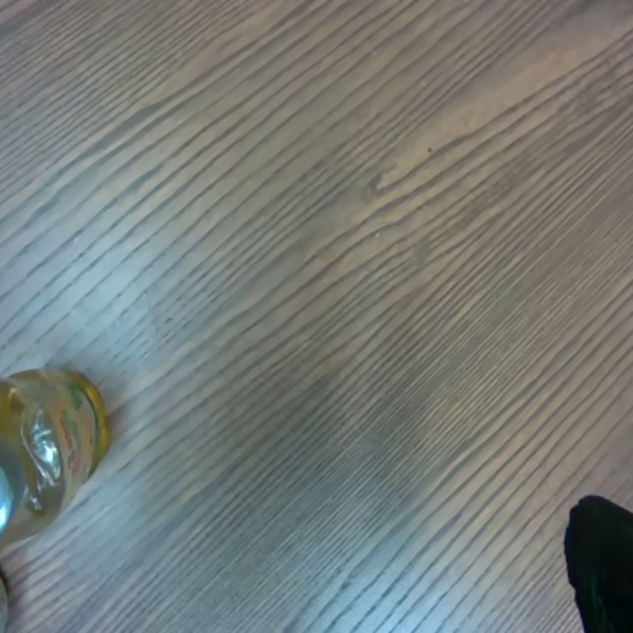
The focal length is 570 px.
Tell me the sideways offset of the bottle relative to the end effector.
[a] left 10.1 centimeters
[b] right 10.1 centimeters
[a]
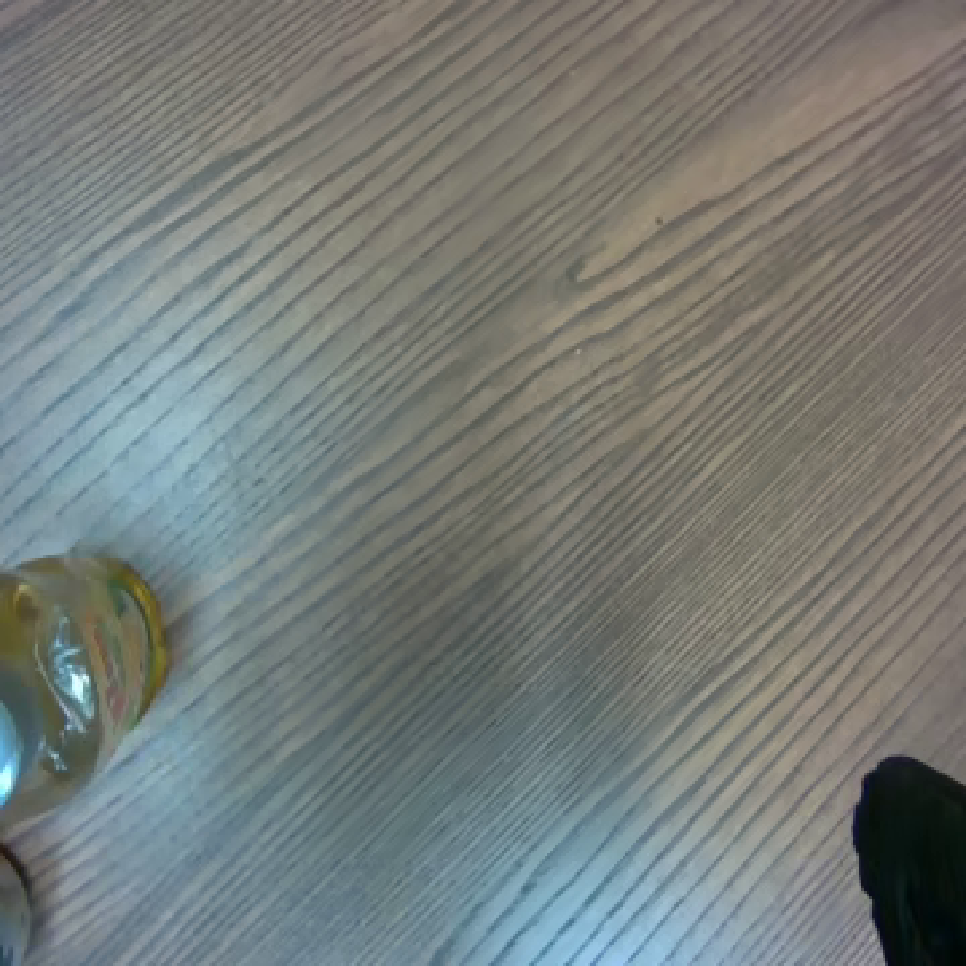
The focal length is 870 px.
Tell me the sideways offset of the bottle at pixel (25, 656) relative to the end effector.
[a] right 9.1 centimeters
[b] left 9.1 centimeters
[b]
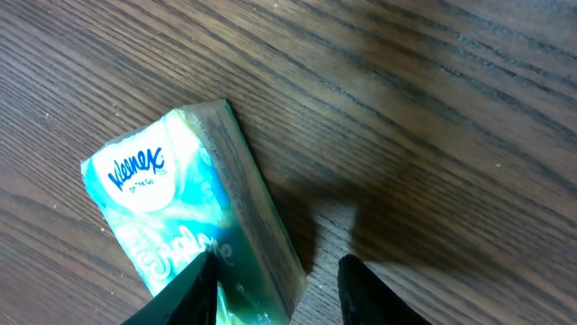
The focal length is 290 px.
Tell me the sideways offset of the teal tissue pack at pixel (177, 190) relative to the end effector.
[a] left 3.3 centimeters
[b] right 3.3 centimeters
[a]
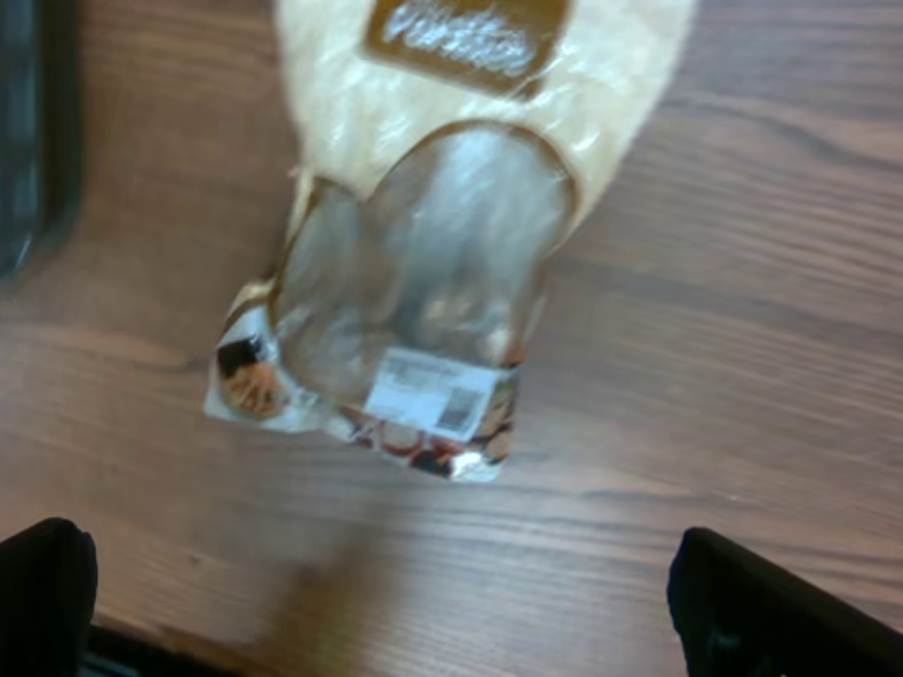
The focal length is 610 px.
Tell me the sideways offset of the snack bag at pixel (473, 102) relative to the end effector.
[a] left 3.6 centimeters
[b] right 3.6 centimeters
[b]
